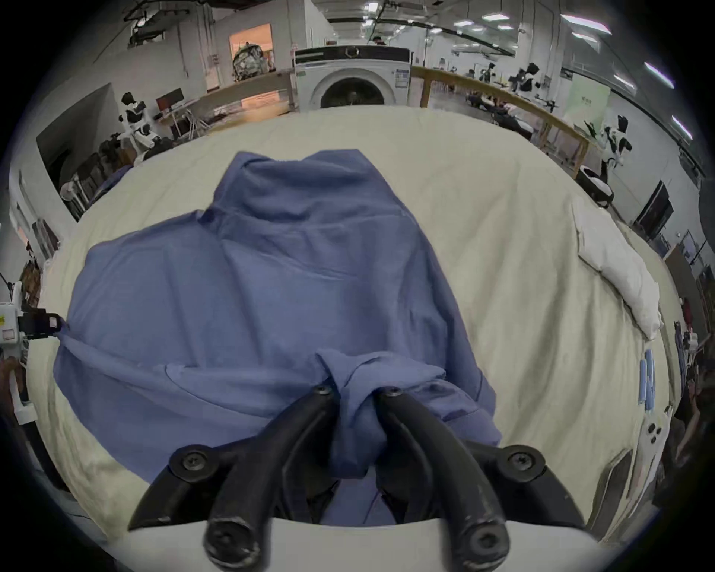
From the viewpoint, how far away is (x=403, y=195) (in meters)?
0.226

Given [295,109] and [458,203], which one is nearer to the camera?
[458,203]

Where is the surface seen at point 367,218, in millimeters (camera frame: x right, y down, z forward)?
(8, -50, 151)

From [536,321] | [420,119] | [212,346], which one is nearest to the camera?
[212,346]

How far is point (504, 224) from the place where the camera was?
205 mm

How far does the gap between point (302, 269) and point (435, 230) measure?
0.446 ft

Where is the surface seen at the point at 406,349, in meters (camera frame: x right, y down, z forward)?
(0.027, 0.035, 0.112)

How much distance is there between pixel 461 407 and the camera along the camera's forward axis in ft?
0.281

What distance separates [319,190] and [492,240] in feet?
0.584

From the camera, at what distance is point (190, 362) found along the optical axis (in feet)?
0.359

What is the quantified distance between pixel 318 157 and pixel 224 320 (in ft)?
0.525

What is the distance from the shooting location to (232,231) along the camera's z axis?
15.2 cm

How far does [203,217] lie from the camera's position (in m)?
0.163

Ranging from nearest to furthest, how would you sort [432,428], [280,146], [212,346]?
[432,428] → [212,346] → [280,146]

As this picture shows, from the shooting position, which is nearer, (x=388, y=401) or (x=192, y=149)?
(x=388, y=401)

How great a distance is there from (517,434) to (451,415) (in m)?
0.088

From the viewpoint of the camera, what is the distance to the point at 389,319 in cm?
11.7

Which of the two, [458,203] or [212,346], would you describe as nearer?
[212,346]

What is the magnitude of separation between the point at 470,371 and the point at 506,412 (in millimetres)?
63

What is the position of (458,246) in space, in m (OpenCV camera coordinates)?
(0.097, -0.038, 0.186)

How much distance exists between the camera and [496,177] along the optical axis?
266 mm

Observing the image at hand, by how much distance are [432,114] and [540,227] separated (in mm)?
515

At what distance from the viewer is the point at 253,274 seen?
0.135 metres
